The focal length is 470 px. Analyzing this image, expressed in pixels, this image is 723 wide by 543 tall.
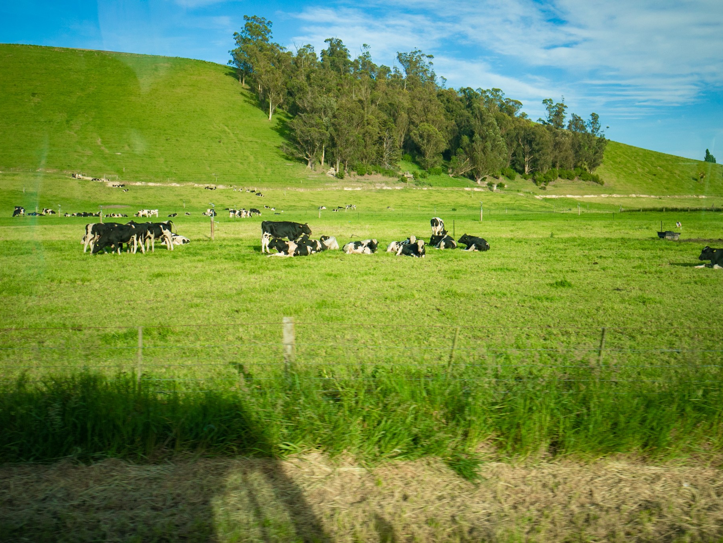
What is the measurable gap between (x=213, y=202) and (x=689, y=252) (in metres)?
45.3

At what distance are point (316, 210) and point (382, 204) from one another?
38.3 feet

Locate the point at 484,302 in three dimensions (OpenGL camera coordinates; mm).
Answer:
(2925, -729, -11111)

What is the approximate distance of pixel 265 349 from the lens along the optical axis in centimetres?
765

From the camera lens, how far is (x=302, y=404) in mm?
5114

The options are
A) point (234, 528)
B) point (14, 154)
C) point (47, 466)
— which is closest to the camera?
point (234, 528)

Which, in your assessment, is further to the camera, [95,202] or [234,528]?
[95,202]

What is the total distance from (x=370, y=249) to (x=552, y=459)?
51.1 ft

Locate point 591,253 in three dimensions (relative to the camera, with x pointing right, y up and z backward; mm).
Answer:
(10067, 798, -20220)

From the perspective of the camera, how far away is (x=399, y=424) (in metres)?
4.91

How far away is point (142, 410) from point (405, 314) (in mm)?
5847

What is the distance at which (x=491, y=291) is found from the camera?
1219cm

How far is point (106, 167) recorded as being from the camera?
220 feet

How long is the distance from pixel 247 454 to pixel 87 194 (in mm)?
56211

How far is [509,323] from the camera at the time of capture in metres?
9.29

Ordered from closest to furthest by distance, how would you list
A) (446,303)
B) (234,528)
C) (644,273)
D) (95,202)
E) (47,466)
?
(234,528) → (47,466) → (446,303) → (644,273) → (95,202)

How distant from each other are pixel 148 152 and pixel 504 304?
253ft

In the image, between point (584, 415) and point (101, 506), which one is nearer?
point (101, 506)

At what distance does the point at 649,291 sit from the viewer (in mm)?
12403

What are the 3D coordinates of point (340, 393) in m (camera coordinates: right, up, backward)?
(-0.24, -1.40, -5.44)

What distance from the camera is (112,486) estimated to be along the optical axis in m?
4.34

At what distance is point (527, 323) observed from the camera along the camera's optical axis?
9.25 metres

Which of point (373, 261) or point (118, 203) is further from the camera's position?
point (118, 203)
